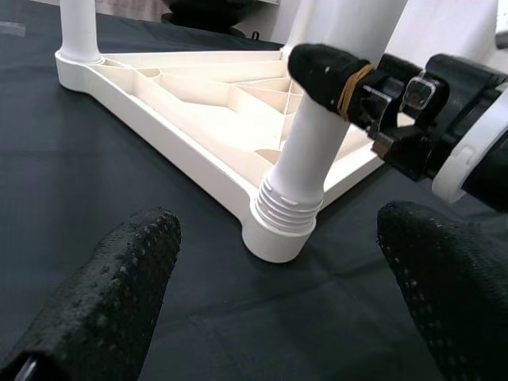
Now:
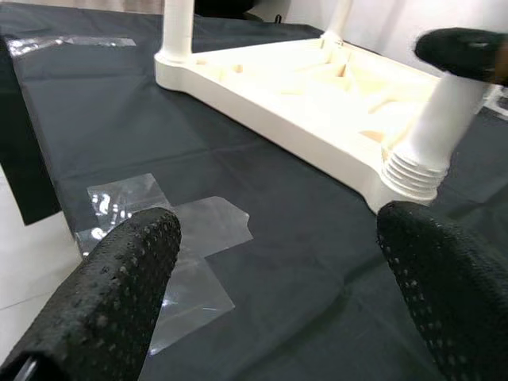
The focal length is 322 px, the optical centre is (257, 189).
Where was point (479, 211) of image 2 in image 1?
[336, 286]
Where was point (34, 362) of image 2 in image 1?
on the gripper
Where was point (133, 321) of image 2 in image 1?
on the gripper
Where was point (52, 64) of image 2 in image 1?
out of view
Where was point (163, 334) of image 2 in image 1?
out of view
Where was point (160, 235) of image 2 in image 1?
on the gripper
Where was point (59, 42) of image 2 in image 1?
out of view
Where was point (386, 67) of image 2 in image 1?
hidden
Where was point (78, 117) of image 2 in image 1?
out of view
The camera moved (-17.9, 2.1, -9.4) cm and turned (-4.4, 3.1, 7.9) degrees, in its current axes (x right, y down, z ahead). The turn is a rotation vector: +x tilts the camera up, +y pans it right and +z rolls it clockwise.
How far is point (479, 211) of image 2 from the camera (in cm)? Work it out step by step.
Match in image 1: (336, 286)
Lens distortion: small
With the camera's turn undone = (336, 286) rotated by (4.4, -3.1, -7.9) degrees = (327, 248)
Shift in x = 327 - 479 = -152 px
Pixels from centre = 327 - 257 = 70 px
Depth = (focal length * move right - pixels from centre * move ahead) / shift = (322 * (-17.9) - 70 * (-9.4)) / (-152) = (-5763.8 - (-658)) / (-152) = -5105.8 / (-152) = 33.6 cm
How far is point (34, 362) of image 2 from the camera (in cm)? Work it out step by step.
Match in image 1: it moves with the camera, so can't triangulate
Estimated depth ≈ 5.1 cm
